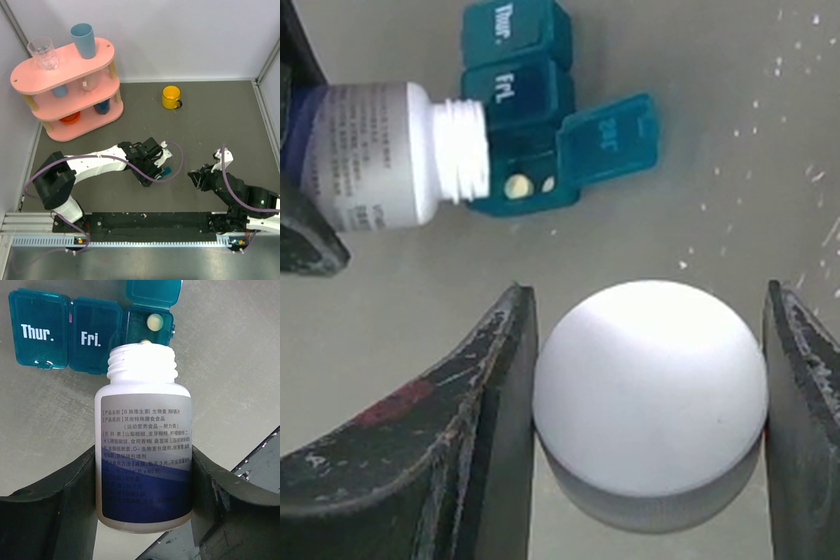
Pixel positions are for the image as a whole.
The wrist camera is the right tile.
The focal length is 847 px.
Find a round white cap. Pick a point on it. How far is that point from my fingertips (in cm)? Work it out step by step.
Where the fingertips would meet: pixel (661, 307), depth: about 14.9 cm
Round white cap: pixel (651, 391), depth: about 13.3 cm
Ahead = object depth - fingertip depth = 13.3 - 14.9 = -1.6 cm
Right of the fingertips: about -0.1 cm
Down from the fingertips: about 1.1 cm
Total distance = sqrt(ahead^2 + right^2 + down^2) = sqrt((-1.6)^2 + (-0.1)^2 + 1.1^2) = 1.9 cm
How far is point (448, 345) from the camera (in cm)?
32.8
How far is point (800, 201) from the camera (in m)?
0.297
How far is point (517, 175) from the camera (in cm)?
31.4
